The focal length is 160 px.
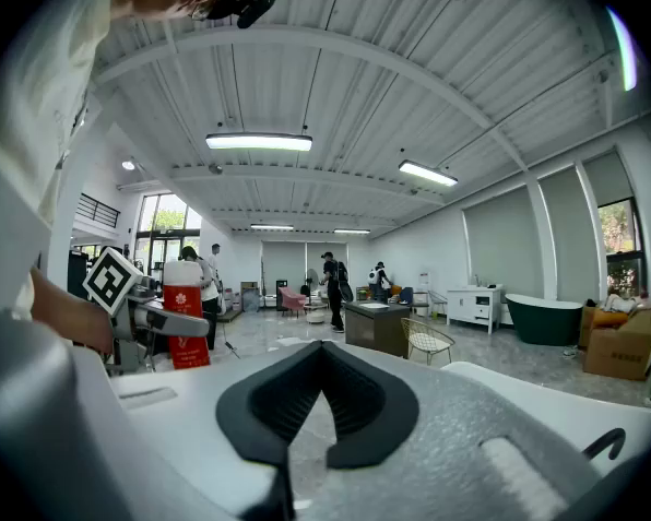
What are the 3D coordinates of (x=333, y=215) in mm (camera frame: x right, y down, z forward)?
(225, -1227, 4444)

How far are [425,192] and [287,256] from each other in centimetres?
439.9

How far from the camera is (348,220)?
4545 millimetres

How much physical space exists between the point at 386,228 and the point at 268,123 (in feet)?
15.09

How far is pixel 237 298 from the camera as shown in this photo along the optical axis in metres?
5.00

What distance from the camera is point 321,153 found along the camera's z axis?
2115 mm

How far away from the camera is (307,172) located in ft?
7.90

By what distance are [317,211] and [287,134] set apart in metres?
2.78

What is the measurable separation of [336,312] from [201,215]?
3.83 metres

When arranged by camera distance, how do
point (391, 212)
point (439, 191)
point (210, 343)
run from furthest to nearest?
point (391, 212)
point (439, 191)
point (210, 343)

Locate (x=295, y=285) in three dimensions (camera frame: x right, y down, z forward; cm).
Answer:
(-102.8, 85.9, 556.1)

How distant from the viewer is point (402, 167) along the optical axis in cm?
191.6

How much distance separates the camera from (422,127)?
152.1 cm

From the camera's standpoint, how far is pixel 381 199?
3.56 metres

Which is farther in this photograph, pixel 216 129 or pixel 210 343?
pixel 210 343

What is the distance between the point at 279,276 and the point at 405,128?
5158mm

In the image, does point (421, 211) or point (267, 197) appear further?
point (421, 211)

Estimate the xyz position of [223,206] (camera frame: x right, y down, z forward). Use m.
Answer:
(-2.517, -1.337, 3.619)

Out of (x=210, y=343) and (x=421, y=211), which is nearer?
(x=210, y=343)

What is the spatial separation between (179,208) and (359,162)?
695.9cm

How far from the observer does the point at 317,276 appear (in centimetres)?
557.0

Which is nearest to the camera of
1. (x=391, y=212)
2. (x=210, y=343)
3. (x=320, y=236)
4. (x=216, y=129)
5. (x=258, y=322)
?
(x=216, y=129)

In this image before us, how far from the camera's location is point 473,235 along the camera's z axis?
2.79 metres
